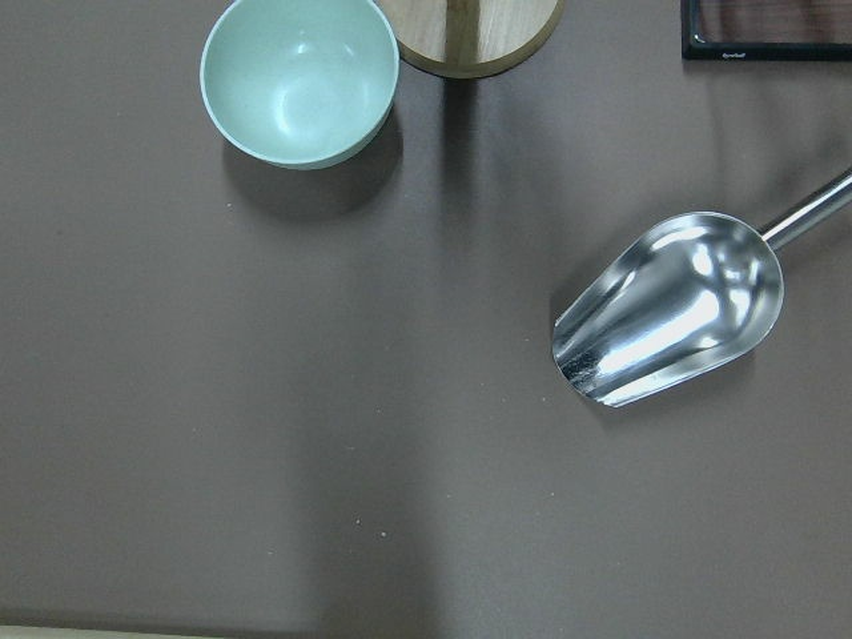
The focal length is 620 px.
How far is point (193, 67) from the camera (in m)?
0.475
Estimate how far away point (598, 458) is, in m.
0.416
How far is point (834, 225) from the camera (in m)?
0.427
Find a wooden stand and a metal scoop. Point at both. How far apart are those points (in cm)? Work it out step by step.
Wooden stand: at (450, 39), depth ≈ 45.4 cm
Metal scoop: at (687, 300), depth ≈ 39.9 cm
Offset in the image plane ≈ 24.6 cm
Depth offset = 45.4 − 39.9 = 5.5 cm
Distance = √(offset in the image plane² + depth offset²) = √(24.6² + 5.5²) = 25.2 cm
